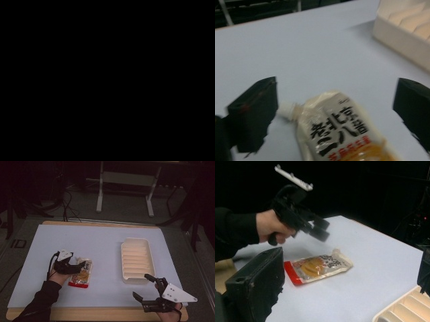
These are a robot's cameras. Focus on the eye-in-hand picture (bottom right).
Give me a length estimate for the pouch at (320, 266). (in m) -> 0.162
